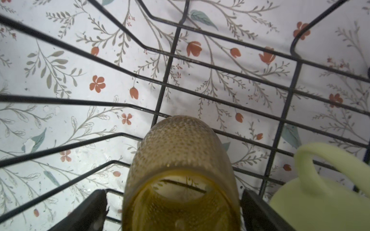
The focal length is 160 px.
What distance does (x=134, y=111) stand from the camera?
165 mm

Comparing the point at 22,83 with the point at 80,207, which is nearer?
the point at 80,207

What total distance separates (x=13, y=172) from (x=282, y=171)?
0.287 metres

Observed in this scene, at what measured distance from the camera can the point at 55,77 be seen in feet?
0.520

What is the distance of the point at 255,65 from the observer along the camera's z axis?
16.6 centimetres

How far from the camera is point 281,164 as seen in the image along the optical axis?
0.579 feet

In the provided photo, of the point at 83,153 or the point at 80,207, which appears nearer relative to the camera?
the point at 80,207

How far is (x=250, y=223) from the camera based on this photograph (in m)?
0.091

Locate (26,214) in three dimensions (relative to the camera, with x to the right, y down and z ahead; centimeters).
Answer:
(-17.3, 10.1, 17.0)

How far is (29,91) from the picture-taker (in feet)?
0.519

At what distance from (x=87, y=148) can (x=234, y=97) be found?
0.531 feet

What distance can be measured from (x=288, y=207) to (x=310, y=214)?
0.059 ft

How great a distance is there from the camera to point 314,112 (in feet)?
0.569

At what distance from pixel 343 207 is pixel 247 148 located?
7.4cm

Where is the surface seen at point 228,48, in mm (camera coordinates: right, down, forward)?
(44, -64, 164)

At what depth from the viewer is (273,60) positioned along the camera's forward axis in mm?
167
